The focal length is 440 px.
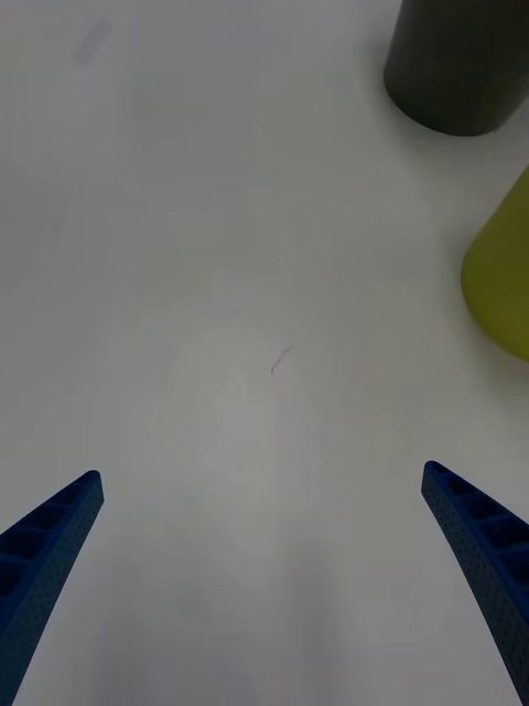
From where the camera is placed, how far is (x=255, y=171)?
0.43 m

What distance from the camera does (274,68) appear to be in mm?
485

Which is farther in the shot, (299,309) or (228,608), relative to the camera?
(299,309)

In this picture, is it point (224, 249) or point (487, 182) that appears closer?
point (224, 249)

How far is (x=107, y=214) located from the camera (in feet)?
1.28

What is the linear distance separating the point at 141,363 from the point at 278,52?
405 millimetres

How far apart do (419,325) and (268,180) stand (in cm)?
20.2

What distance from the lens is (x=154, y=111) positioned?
44.0 centimetres

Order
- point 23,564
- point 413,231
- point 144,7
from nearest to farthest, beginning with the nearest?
point 23,564 → point 413,231 → point 144,7

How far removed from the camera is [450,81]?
0.43 meters

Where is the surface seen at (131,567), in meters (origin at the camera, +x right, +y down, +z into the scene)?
(-0.085, 0.140, 0.286)

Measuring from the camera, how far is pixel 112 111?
17.12 inches

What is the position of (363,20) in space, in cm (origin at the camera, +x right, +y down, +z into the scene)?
(13.1, -42.8, 54.5)

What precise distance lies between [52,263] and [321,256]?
0.24 m

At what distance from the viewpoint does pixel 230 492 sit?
0.31 metres

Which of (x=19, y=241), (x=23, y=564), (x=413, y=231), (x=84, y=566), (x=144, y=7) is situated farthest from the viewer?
(x=144, y=7)

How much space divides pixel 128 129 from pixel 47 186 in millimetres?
101

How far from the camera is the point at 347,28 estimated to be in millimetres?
535

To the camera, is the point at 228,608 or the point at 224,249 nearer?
the point at 228,608

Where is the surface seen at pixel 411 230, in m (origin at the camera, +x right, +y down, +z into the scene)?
(0.151, -0.126, 0.429)

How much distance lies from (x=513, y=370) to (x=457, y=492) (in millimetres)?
284

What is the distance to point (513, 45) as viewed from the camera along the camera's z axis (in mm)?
386

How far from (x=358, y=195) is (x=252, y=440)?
0.27 meters
